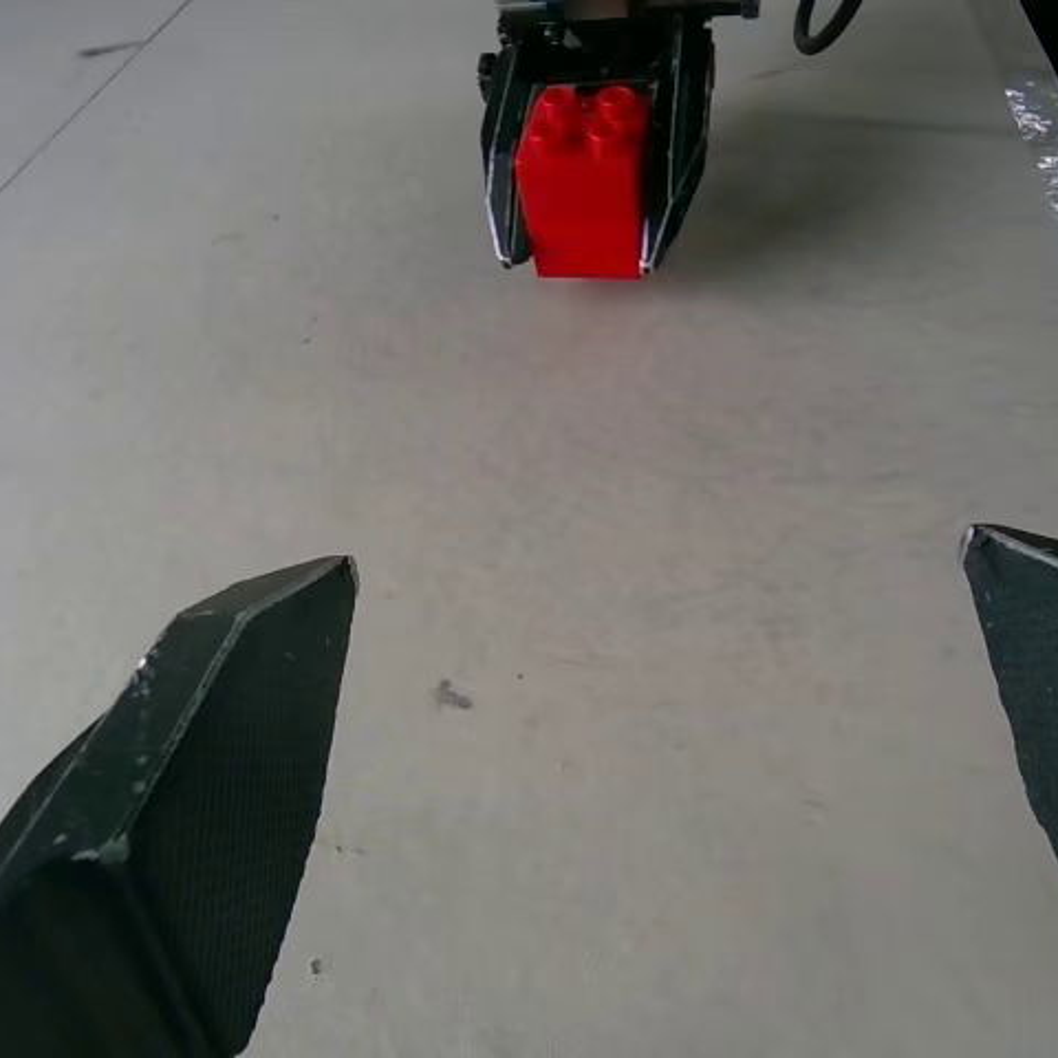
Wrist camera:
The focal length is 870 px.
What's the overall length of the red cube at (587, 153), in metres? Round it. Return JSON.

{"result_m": 0.05}

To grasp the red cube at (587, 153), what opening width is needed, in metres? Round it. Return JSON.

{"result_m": 0.03}

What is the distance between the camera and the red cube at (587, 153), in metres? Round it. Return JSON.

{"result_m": 0.22}

